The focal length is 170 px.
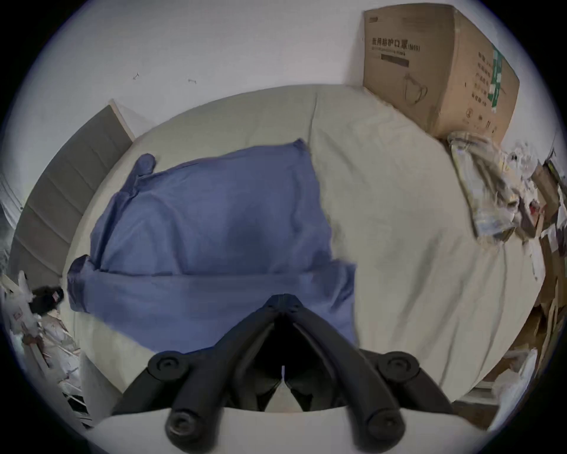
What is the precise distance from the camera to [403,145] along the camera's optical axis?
29.8 cm

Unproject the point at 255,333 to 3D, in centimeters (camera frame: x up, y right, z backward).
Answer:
(-4.9, -1.3, -6.7)

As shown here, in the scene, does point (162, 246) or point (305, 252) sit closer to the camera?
point (305, 252)

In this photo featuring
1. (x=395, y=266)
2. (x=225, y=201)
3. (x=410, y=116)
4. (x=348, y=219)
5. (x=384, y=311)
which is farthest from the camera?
(x=410, y=116)

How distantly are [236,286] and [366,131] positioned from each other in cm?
42.3

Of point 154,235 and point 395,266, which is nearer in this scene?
point 395,266

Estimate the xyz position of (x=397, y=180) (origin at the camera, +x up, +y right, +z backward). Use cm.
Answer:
(8.2, 19.8, -24.2)

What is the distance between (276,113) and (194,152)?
0.263 metres

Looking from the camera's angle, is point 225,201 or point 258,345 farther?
point 225,201

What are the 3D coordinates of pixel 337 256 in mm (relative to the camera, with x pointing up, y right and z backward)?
(-34, 64, -188)

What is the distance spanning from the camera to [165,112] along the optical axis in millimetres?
695

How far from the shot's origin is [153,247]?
221mm

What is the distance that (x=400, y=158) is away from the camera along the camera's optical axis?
273mm

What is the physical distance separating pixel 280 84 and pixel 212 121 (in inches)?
19.08

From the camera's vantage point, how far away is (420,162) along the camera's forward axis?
264mm

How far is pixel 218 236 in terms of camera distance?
21.9cm

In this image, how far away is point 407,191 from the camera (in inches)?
8.94

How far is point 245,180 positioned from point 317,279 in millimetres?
192

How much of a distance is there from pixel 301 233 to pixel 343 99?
23.30 inches

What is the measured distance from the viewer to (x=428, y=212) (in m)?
0.201

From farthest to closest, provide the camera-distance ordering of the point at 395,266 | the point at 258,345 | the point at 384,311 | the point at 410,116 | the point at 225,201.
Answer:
the point at 410,116
the point at 225,201
the point at 395,266
the point at 384,311
the point at 258,345

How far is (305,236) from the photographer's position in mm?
204

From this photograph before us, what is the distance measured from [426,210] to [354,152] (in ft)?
0.561
